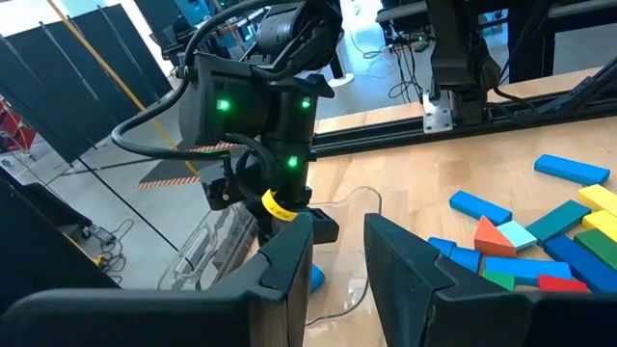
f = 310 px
- How far are the point at (354,43) and the point at (112,217) from each other?
(A) 242cm (B) 115cm (C) 350cm (D) 167cm
- C
- Camera-to-point at (487,203) range?
(A) 87cm (B) 407cm (C) 188cm (D) 40cm
- D
- Estimate the camera's range to the point at (248,36).
(A) 99cm (B) 46cm (C) 468cm (D) 215cm
- C
- The point at (144,87) vs the point at (354,43), which is nearer the lens?
(A) the point at (144,87) (B) the point at (354,43)
- B
- Identify whichever of the point at (165,78) and the point at (489,233) lies farther from the camera.
(A) the point at (165,78) (B) the point at (489,233)
- A
- Can you tell how far the point at (112,217) is from the camera?
(A) 594cm (B) 285cm (C) 2567cm (D) 1234cm
- B
- Say how far the point at (487,203) is from the point at (248,36).
(A) 259cm (B) 136cm (C) 493cm (D) 938cm
- C
